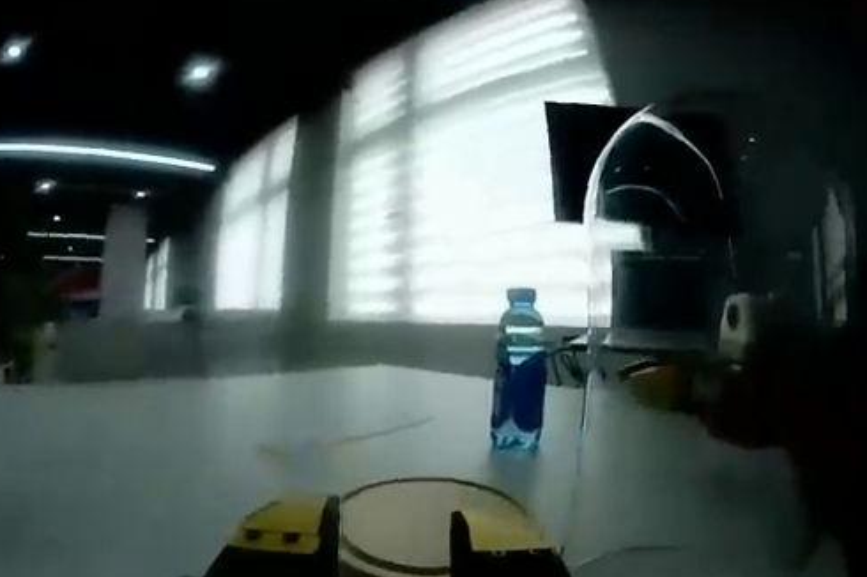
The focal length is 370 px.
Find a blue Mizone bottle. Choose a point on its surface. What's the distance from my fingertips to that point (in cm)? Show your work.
Where the fingertips would meet: pixel (399, 483), depth ~ 12.4 cm
Blue Mizone bottle: pixel (522, 354), depth ~ 46.3 cm
Forward = object depth - fingertip depth = 46.3 - 12.4 = 33.9 cm
Right of the fingertips ~ 15.1 cm
Down from the fingertips ~ -3.1 cm
Straight-line distance = sqrt(forward**2 + right**2 + down**2) = sqrt(33.9**2 + 15.1**2 + (-3.1)**2) = 37.2 cm
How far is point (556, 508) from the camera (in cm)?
30.3
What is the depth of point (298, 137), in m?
2.920
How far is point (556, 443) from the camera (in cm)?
49.6
